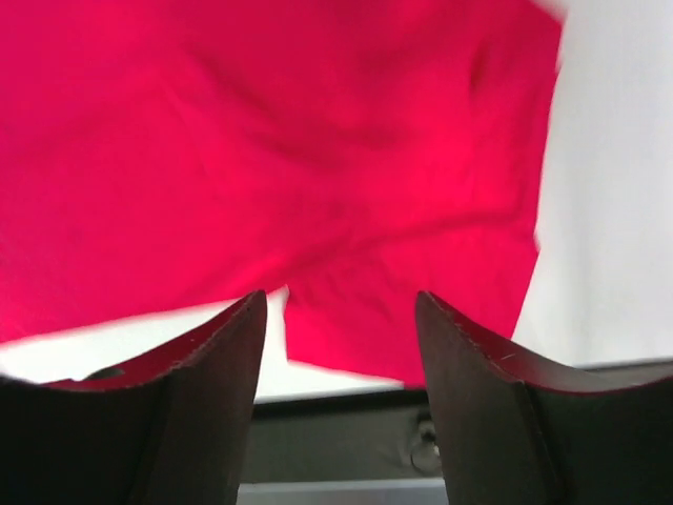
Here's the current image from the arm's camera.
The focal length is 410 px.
Estimate how far from the lens the spot at (472, 377) is. Give it in inches. Number only. 3.3
How much further from the camera does the spot at (117, 347) appear to be than the spot at (288, 327) (inches)? Number only. 2.6
Depth reading at the spot at (265, 121) (inches)? Number only. 11.2
Quick check: how far is the spot at (62, 188) from the spot at (472, 377) (inches)? Number only. 15.6
Distance of the spot at (494, 178) from the lens (inches)? Number only. 11.1
Can you measure the spot at (288, 327) to the spot at (117, 347) (inches)? Number only. 8.9
From the spot at (265, 121), how far is the spot at (494, 178) (inches)? Number only. 7.1
Tell me how far into the scene the spot at (341, 309) sits, measured from the camera. Give it in inches. Number only. 14.3
